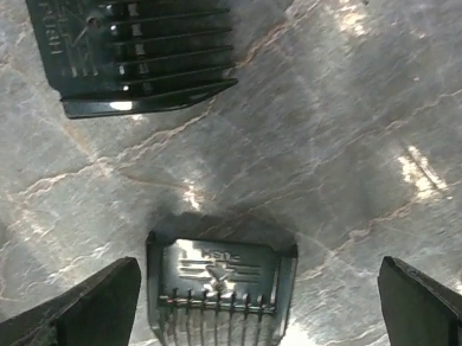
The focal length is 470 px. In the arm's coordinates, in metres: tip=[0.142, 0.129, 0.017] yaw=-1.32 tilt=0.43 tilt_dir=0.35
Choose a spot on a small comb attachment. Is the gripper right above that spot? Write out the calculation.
Small comb attachment: pixel (222, 290)
Spot straight below the gripper: (259, 265)
Error right in the picture ≈ -0.013 m
Error up in the picture ≈ -0.010 m
Picture right, in the arm's axes = (cos(yaw), sin(yaw)) = (cos(-1.32), sin(-1.32)) = (0.248, -0.969)
Picture up, in the arm's axes = (-sin(yaw), cos(yaw)) = (0.969, 0.248)
Move = error right · picture right + error up · picture up = -0.013 · (0.248, -0.969) + (-0.010) · (0.969, 0.248) = (-0.013, 0.010) m
New position = tip + move = (0.142, 0.129) + (-0.013, 0.010) = (0.129, 0.139) m
Length of the move = √((-0.013)² + 0.010²) = 0.016 m
Lined up (within 0.02 m)? 0.016 < 0.02, so yes
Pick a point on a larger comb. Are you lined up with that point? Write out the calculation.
Larger comb: pixel (127, 13)
Spot straight below the gripper: (259, 265)
Error right in the picture ≈ -0.033 m
Error up in the picture ≈ 0.076 m
Picture right, in the arm's axes = (cos(yaw), sin(yaw)) = (cos(-1.32), sin(-1.32)) = (0.248, -0.969)
Picture up, in the arm's axes = (-sin(yaw), cos(yaw)) = (0.969, 0.248)
Move = error right · picture right + error up · picture up = -0.033 · (0.248, -0.969) + 0.076 · (0.969, 0.248) = (0.065, 0.051) m
New position = tip + move = (0.142, 0.129) + (0.065, 0.051) = (0.207, 0.180) m
Length of the move = √(0.065² + 0.051²) = 0.083 m
Lined up (within 0.02 m)? 0.083 ≥ 0.02, so no
